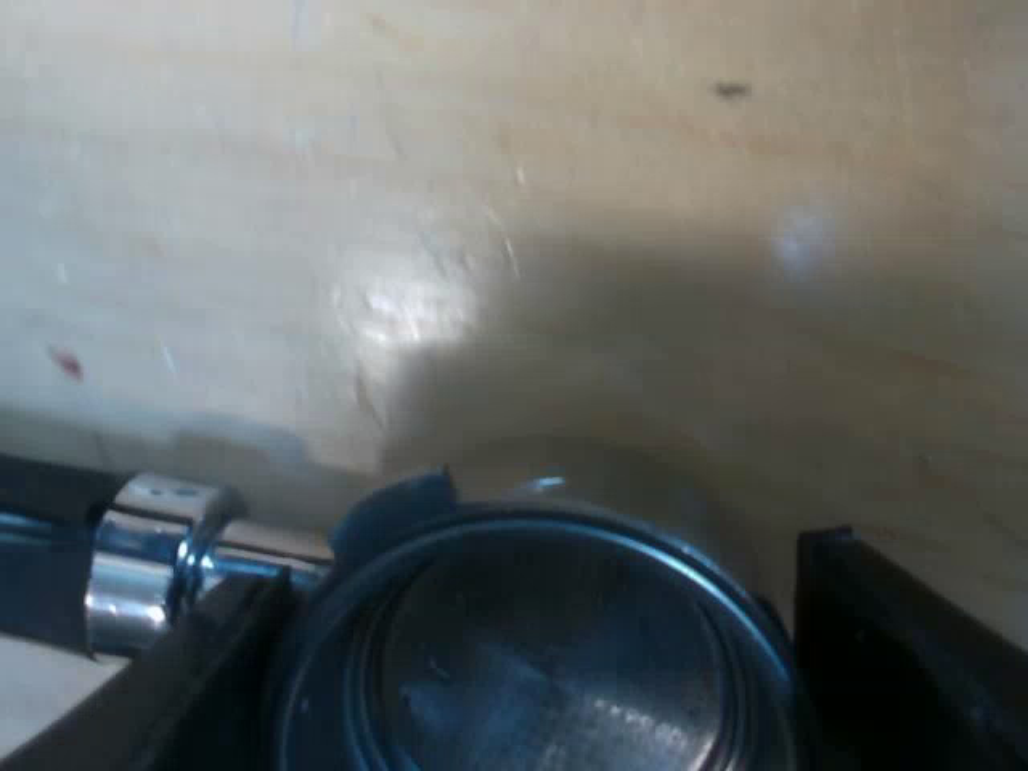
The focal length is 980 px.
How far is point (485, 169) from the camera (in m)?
0.125
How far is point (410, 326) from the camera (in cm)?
13.4
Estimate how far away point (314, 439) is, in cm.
14.2
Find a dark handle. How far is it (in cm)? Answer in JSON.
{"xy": [52, 505], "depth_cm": 13.0}
